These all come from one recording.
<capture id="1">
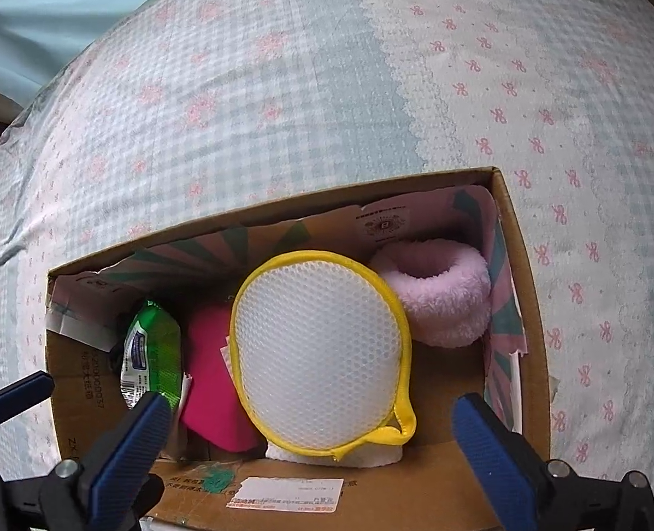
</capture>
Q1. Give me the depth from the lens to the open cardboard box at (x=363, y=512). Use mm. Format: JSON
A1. {"result_mm": 123}

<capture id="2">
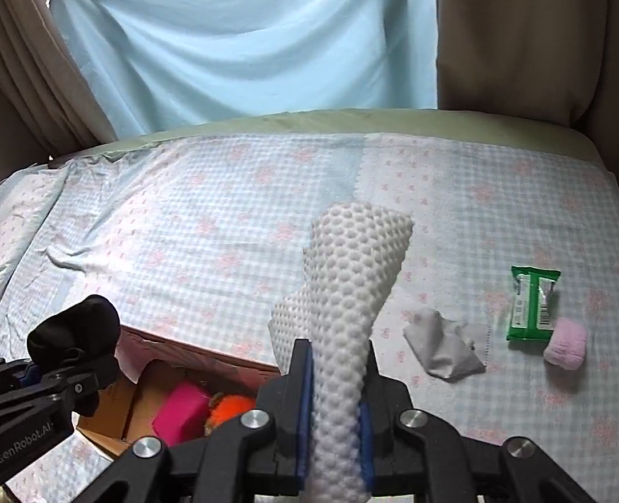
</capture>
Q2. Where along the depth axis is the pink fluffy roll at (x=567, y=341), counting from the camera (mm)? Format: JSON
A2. {"result_mm": 304}

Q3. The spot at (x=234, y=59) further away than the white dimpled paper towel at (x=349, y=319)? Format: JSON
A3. {"result": true}

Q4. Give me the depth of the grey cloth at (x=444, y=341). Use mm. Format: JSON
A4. {"result_mm": 390}

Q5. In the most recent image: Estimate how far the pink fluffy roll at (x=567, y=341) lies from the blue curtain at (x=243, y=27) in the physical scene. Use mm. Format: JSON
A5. {"result_mm": 984}

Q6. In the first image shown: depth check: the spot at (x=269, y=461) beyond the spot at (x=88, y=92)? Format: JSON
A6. {"result": false}

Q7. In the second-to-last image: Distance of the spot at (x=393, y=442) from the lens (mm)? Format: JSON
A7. {"result_mm": 145}

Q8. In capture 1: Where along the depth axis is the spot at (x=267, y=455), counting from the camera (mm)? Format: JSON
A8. {"result_mm": 193}

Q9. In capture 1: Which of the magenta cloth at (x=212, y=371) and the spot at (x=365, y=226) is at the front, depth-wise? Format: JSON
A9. {"result": "spot at (x=365, y=226)"}

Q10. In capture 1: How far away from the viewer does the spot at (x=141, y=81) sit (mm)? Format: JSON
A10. {"result_mm": 325}

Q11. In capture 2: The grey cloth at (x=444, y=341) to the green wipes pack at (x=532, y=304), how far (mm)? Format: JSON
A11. {"result_mm": 121}

